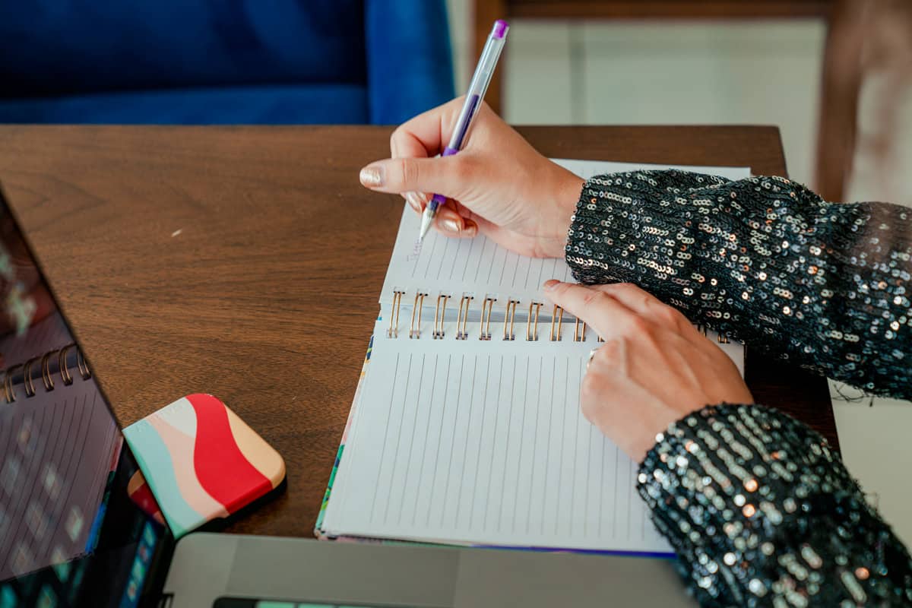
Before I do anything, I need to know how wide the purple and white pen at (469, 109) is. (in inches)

0.3 in

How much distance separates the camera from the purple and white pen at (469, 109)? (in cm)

65.7 cm

